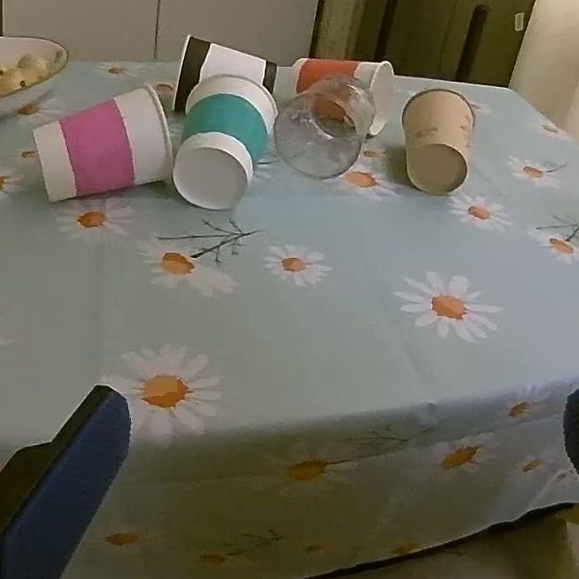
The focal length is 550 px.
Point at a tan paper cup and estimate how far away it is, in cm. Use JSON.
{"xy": [437, 118], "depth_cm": 46.0}
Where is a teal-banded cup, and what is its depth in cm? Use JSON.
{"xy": [227, 126], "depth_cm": 36.4}
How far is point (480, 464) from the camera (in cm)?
34.0
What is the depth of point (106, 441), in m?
0.10
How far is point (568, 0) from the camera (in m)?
1.21
